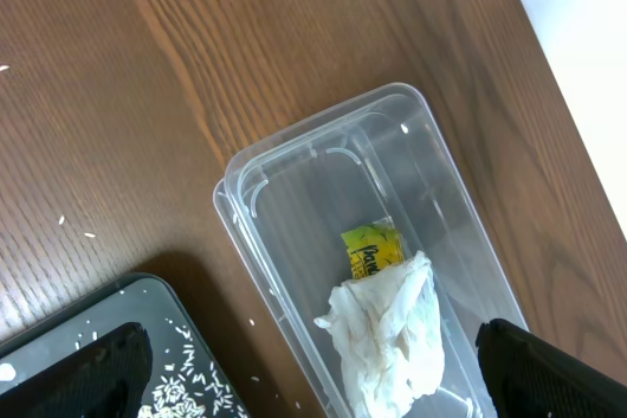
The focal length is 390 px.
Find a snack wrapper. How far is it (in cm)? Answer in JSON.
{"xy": [370, 251], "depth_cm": 31.3}
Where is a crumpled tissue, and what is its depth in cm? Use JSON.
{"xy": [392, 329], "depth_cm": 30.0}
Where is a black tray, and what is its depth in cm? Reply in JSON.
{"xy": [60, 338], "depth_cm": 26.9}
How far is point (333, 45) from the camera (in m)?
0.339
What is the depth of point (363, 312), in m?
0.297
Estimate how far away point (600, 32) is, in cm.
35.2
